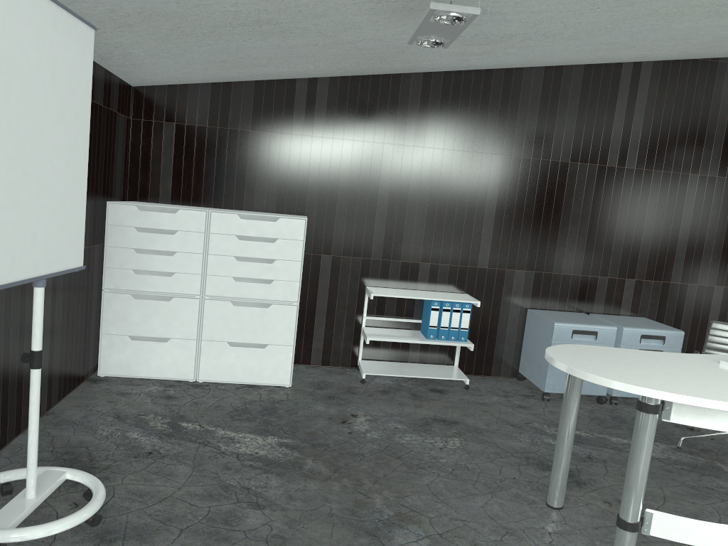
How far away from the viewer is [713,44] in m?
4.42

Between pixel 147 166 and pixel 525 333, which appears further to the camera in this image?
pixel 525 333

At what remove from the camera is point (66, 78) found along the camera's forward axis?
229 centimetres

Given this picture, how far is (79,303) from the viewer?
385 cm

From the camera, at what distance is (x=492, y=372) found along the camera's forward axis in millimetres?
5100

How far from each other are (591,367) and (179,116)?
136 inches

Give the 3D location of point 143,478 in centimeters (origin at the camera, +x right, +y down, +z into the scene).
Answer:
(-99, 92, 283)

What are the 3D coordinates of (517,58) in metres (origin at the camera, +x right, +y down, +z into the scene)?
(1.09, -1.52, 4.48)

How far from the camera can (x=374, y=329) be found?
15.9ft

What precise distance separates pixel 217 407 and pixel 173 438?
532mm

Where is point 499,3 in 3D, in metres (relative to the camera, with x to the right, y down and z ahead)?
(0.67, -1.33, 3.12)

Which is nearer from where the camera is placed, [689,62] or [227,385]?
[227,385]

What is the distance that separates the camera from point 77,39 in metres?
2.35

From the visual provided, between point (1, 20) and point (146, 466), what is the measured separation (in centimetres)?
198

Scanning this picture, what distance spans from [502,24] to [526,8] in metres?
0.30

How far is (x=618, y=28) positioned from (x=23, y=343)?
3.73 metres

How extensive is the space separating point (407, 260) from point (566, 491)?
2247 millimetres

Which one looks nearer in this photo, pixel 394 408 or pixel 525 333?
pixel 394 408

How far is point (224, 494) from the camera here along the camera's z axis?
2751mm

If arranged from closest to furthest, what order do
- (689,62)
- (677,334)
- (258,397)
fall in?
(258,397)
(677,334)
(689,62)

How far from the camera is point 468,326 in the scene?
15.3 feet

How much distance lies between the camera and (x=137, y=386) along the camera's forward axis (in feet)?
13.4

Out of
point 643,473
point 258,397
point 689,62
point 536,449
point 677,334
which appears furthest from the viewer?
point 689,62
